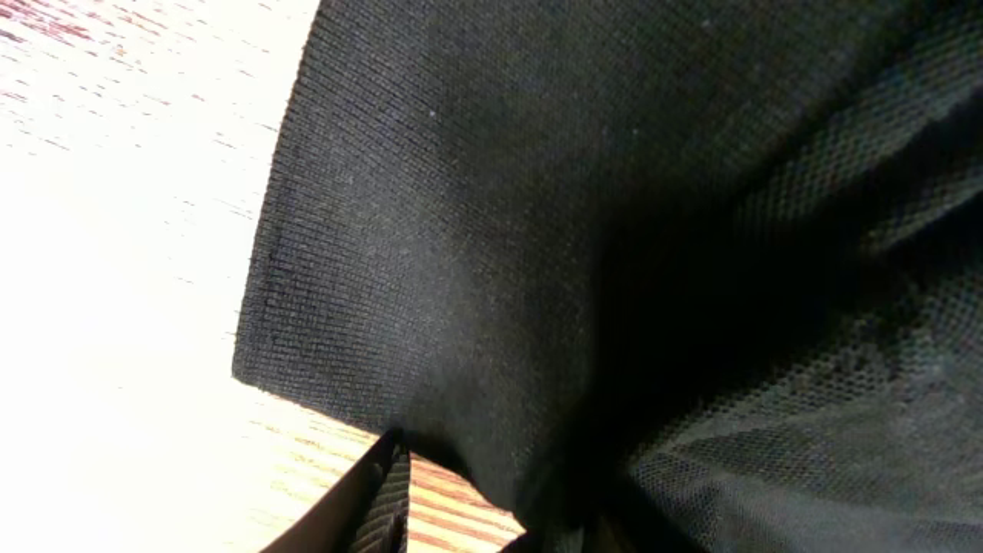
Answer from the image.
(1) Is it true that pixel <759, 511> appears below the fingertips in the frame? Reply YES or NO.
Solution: YES
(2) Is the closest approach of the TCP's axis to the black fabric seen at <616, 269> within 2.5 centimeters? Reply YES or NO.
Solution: NO
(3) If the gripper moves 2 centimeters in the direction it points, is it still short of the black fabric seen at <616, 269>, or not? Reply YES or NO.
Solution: NO
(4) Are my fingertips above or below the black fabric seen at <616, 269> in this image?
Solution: below
